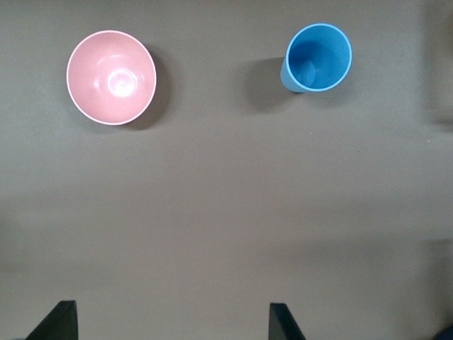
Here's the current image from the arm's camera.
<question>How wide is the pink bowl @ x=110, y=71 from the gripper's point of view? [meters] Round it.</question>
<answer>That'd be about 0.13 m.</answer>
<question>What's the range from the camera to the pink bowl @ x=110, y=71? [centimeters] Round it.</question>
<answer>53 cm, roughly.</answer>
